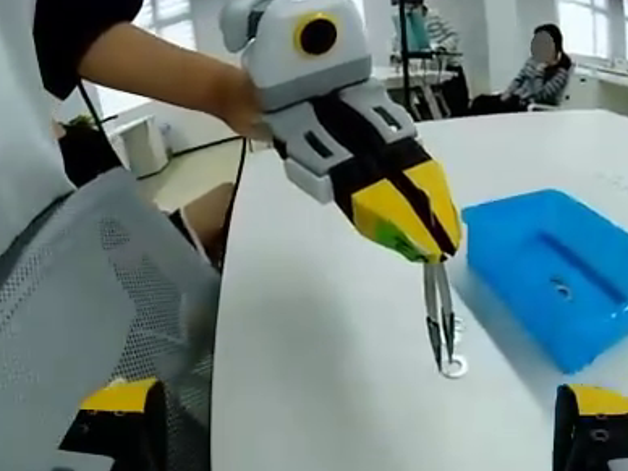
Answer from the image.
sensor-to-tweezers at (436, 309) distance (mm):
168
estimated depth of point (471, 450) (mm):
148
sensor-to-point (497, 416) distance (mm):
161
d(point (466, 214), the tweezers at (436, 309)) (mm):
137
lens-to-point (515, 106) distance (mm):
1866
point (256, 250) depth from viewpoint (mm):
389
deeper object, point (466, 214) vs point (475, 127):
point (475, 127)
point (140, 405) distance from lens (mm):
87
